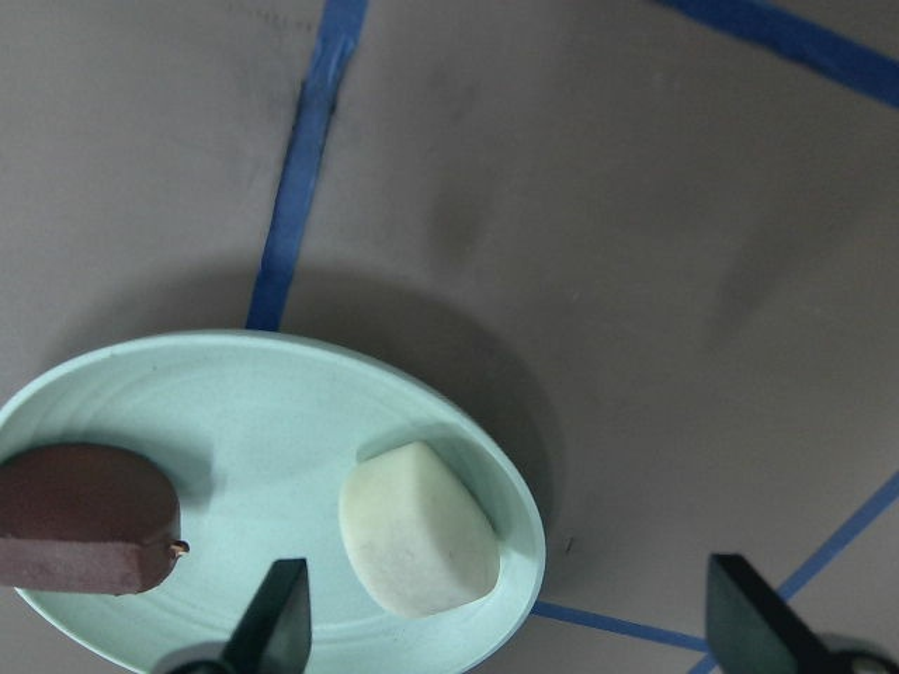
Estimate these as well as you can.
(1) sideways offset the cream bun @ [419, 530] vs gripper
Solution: 0.9 inches left
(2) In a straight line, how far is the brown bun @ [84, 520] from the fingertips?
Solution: around 5.3 inches
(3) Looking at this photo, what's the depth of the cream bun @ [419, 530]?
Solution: around 8.4 inches
